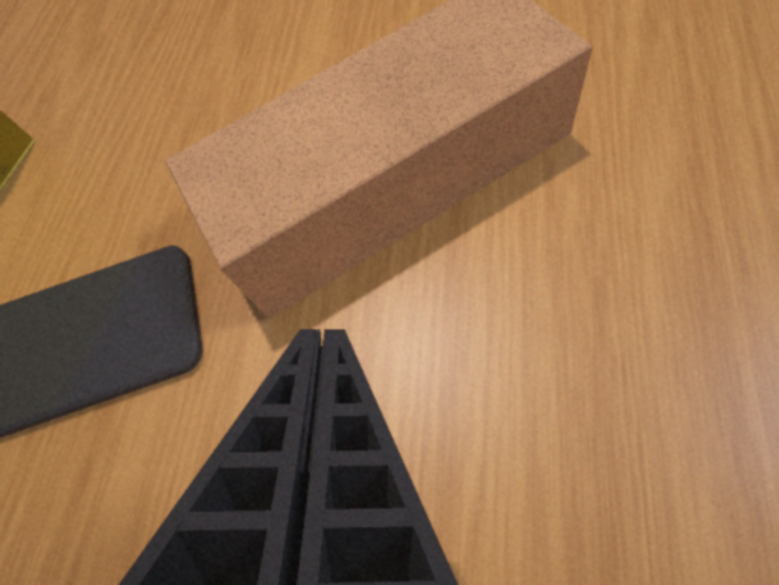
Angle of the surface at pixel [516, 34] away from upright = 90 degrees
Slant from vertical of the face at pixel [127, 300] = 90 degrees
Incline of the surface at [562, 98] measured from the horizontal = 90 degrees
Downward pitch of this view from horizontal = 63 degrees
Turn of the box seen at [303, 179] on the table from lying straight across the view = 32 degrees
